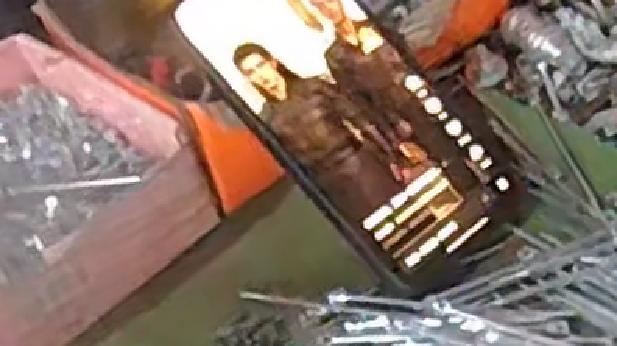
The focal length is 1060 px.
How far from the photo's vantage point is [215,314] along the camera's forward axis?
45.2 cm

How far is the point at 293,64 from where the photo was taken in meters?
0.453

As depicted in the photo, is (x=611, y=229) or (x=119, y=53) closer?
(x=611, y=229)

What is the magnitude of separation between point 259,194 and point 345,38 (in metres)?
0.081

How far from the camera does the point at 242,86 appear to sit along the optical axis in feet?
1.460

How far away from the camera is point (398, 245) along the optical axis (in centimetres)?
43.0

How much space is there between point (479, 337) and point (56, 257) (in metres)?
0.165

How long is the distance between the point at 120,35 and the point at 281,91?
149mm

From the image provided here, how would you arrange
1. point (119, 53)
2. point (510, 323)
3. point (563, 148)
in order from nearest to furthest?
point (510, 323) → point (563, 148) → point (119, 53)

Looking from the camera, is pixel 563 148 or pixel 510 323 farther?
pixel 563 148

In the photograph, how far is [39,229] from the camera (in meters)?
0.465

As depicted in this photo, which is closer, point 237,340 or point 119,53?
point 237,340

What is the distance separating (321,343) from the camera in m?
0.421

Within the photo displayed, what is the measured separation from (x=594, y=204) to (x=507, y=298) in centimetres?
6.0

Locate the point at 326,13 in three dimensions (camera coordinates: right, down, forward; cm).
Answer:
(0.8, -6.9, 46.6)

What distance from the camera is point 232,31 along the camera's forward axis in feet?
1.489

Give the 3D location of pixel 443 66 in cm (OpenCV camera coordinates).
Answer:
(6.7, -5.3, 52.8)

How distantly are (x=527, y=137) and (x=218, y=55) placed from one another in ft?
0.466

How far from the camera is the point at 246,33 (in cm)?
45.6

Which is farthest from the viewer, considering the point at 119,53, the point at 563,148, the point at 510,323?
the point at 119,53

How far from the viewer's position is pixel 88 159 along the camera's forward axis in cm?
48.9

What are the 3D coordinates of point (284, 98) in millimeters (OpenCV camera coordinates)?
(-10, -31, 446)

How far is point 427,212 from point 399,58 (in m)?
0.072
